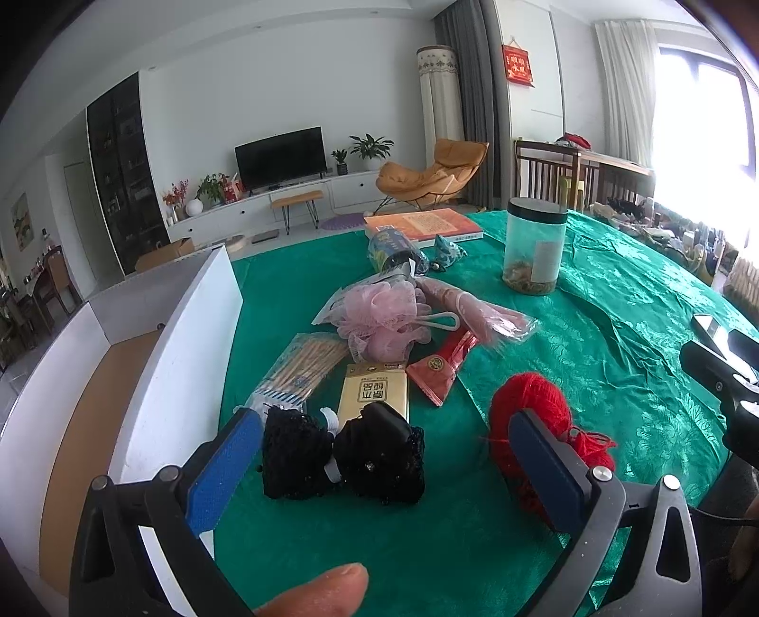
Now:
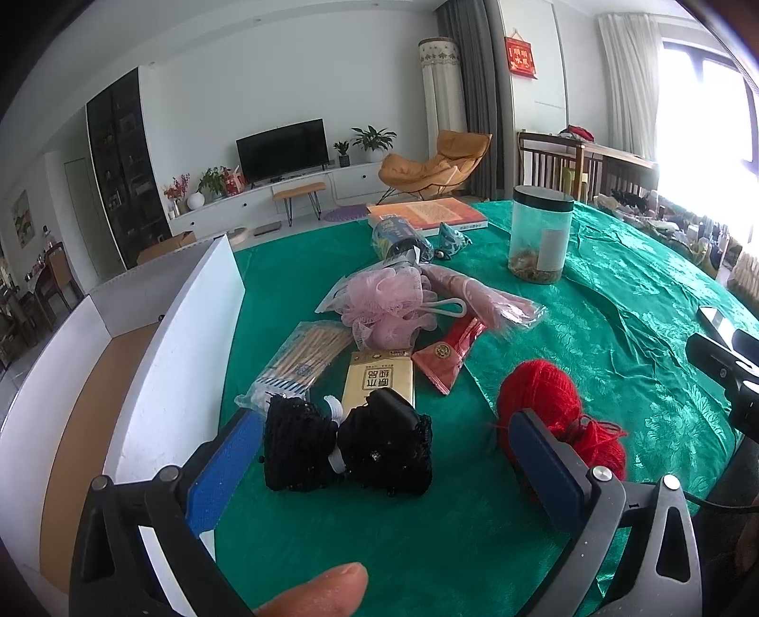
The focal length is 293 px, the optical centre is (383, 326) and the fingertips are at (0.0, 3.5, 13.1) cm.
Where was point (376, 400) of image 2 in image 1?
[370, 413]
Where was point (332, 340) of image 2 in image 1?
[329, 352]
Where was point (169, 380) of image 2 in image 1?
[170, 391]
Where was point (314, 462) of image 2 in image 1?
[311, 472]
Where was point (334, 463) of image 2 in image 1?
[330, 473]
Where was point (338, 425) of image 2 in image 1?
[334, 436]
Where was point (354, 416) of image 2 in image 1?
[349, 428]
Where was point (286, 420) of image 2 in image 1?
[284, 431]
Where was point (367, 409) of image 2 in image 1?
[362, 422]
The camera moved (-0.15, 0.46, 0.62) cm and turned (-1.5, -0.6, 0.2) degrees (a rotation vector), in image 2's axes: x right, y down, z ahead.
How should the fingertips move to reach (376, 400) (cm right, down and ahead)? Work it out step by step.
Same point in image 1: (370, 413)
Lens distortion: small
With the camera's turn undone = (370, 413) rotated by (1.5, 0.6, -0.2) degrees = (373, 405)
Disparity in y = 405 - 400 = 5 px, too small to triangulate
Estimated depth: about 15.4 cm
Right of the camera = (x - centre x) * depth / focal length = (376 - 383) * 15.4 / 293 = -0.4 cm
Down from the camera = (y - centre y) * depth / focal length = (400 - 326) * 15.4 / 293 = 3.9 cm
From the fingertips = (right, down, depth) - fingertips = (-0.4, 3.9, 15.4) - (0.0, 3.5, 13.1) = (-0.4, 0.4, 2.3) cm
Would closing now pinch that exact spot? no
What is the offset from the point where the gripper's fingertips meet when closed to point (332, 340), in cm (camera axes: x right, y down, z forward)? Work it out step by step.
Same point in image 1: (329, 352)
Lens distortion: small
With the camera's turn undone = (329, 352) rotated by (1.5, 0.6, -0.2) degrees = (332, 344)
Disparity in y = 344 - 340 = 4 px, too small to triangulate
Estimated depth: about 27.6 cm
Right of the camera = (x - centre x) * depth / focal length = (332 - 383) * 27.6 / 293 = -4.8 cm
Down from the camera = (y - centre y) * depth / focal length = (340 - 326) * 27.6 / 293 = 1.3 cm
From the fingertips = (right, down, depth) - fingertips = (-4.8, 1.3, 27.6) - (0.0, 3.5, 13.1) = (-4.8, -2.2, 14.5) cm
Would closing now pinch that exact spot? no
